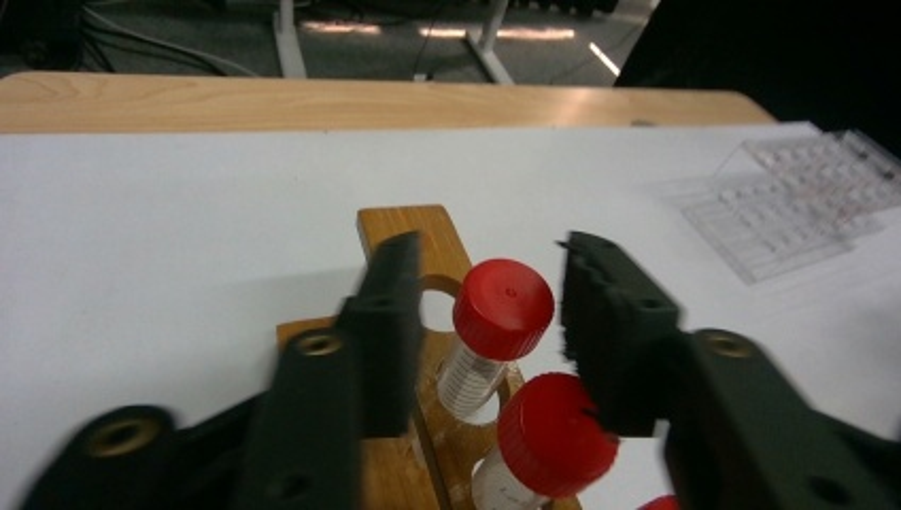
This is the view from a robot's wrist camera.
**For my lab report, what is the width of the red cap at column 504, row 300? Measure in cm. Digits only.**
1.7

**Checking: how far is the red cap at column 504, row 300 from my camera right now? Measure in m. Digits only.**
0.087

